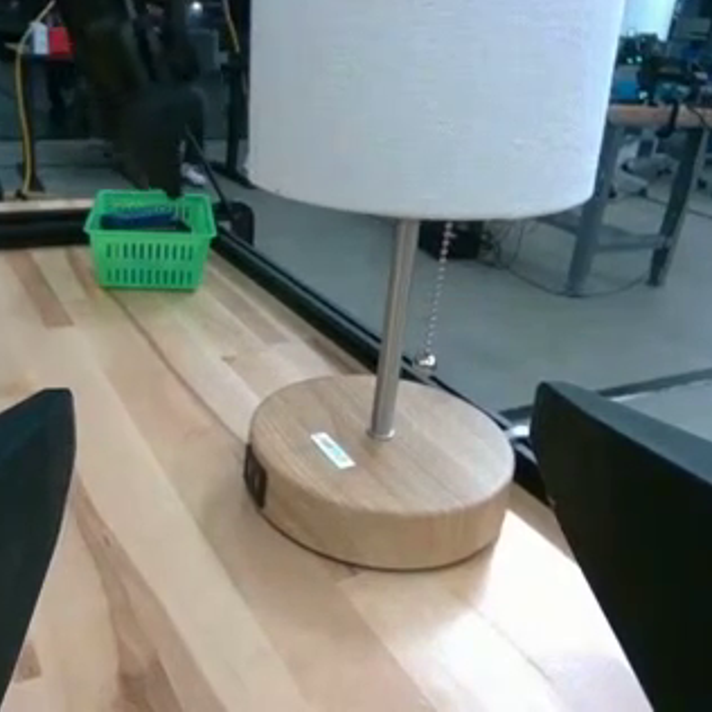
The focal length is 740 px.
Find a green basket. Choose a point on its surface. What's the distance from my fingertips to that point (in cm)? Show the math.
Where the fingertips would meet: at (320, 431), depth: about 10.9 cm
Green basket: at (149, 260), depth: about 64.2 cm
Ahead = object depth - fingertip depth = 64.2 - 10.9 = 53.3 cm
Right of the fingertips: about -9.8 cm
Down from the fingertips: about -5.9 cm
Straight-line distance = sqrt(ahead^2 + right^2 + down^2) = sqrt(53.3^2 + (-9.8)^2 + (-5.9)^2) = 54.5 cm
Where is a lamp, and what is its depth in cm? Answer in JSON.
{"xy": [440, 5], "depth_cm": 25.0}
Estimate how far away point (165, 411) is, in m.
0.464
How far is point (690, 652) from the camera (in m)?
0.076
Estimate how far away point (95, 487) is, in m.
0.387
